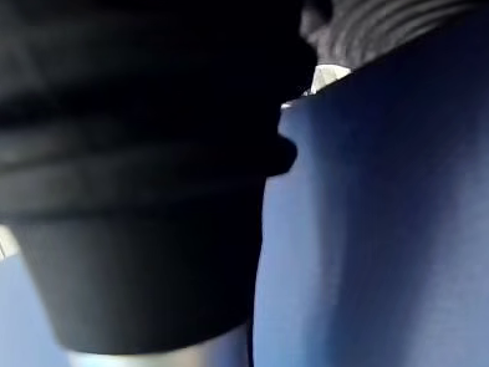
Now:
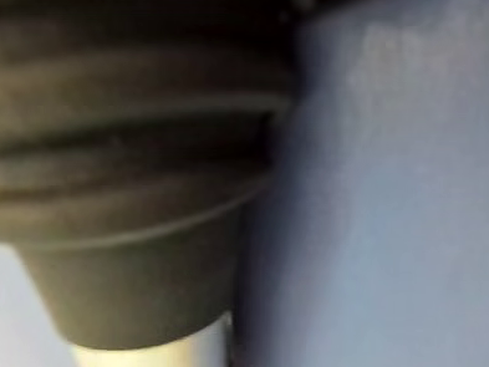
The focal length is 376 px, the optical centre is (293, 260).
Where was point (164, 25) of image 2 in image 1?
on the gripper
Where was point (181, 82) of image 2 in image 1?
on the gripper
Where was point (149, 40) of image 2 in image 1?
on the gripper
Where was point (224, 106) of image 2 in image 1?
on the gripper
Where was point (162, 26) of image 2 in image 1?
on the gripper
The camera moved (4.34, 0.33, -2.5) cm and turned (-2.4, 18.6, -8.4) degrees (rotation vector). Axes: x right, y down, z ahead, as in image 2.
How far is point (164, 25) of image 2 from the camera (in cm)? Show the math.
In image 1: it moves with the camera, so can't triangulate
Estimated depth ≈ 6.1 cm
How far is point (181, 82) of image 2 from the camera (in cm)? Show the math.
In image 1: it moves with the camera, so can't triangulate
Estimated depth ≈ 6.4 cm
